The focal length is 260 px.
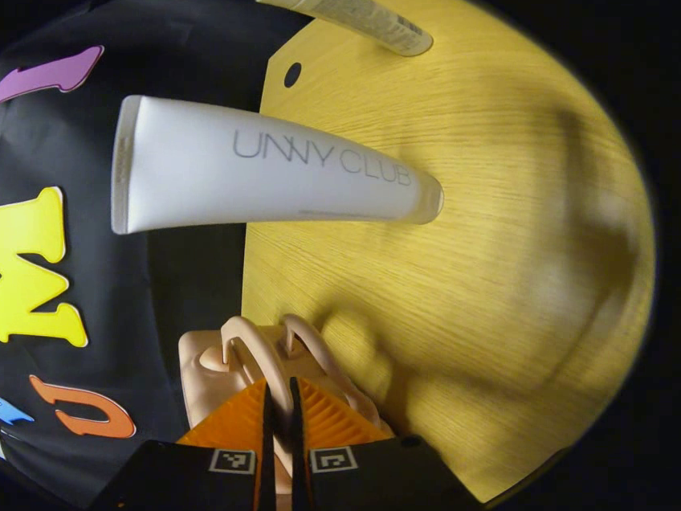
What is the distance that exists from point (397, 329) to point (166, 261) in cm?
38.6

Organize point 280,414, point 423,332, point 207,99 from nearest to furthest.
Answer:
point 280,414, point 423,332, point 207,99

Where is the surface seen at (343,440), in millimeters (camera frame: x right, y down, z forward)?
(6, 78, 73)

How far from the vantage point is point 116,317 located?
12.66 inches

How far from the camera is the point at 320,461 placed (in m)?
0.054

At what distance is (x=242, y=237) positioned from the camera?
43.2 cm

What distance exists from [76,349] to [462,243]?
0.663 m

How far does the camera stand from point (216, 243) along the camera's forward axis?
1.329 ft

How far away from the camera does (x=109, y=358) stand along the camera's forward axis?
0.321 m

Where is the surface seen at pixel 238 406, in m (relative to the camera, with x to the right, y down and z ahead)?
(-0.043, 0.079, 0.090)

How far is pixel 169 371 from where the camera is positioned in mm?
403

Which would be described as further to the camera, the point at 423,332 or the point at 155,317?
the point at 155,317

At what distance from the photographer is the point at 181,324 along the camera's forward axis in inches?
15.72

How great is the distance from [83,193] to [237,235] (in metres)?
0.302

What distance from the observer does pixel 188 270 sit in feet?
1.264

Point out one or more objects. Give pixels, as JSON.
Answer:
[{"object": "white tube", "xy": [263, 176]}, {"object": "peach suitcase", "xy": [206, 364]}, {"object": "counter", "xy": [495, 259]}, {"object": "pump bottle", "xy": [351, 10]}]

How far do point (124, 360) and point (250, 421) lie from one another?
0.510 m
